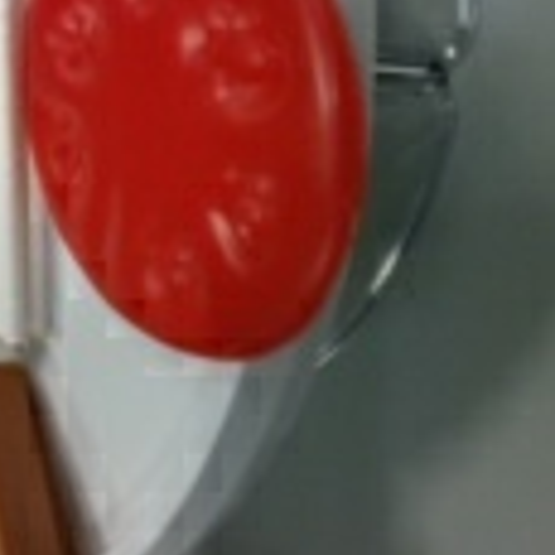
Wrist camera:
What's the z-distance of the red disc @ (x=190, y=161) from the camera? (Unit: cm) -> around 9.6 cm
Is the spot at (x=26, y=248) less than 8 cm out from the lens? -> no
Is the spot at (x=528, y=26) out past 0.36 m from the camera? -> no
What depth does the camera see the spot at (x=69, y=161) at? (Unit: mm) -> around 117 mm
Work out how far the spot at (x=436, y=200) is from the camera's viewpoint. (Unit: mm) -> around 188 mm
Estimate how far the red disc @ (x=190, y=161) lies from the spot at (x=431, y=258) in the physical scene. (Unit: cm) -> around 10.9 cm
